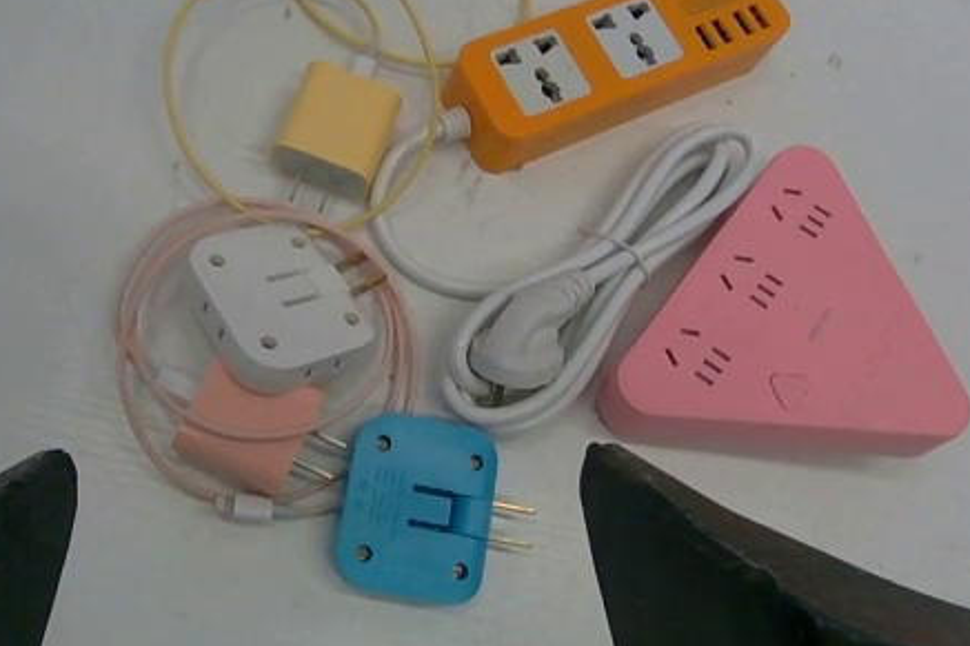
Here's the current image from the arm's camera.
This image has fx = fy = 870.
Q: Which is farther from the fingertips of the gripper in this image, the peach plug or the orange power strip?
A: orange power strip
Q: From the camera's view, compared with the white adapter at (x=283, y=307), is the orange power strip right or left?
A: right
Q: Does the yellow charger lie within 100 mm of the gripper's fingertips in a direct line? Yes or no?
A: no
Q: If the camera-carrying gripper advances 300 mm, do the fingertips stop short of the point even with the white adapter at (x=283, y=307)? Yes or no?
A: no
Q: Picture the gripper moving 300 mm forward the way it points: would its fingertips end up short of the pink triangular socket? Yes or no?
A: no
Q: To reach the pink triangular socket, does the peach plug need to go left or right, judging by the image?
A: right
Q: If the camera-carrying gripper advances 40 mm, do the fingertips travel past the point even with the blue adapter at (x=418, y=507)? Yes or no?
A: no
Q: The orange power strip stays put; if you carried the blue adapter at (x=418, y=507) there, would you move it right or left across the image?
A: right
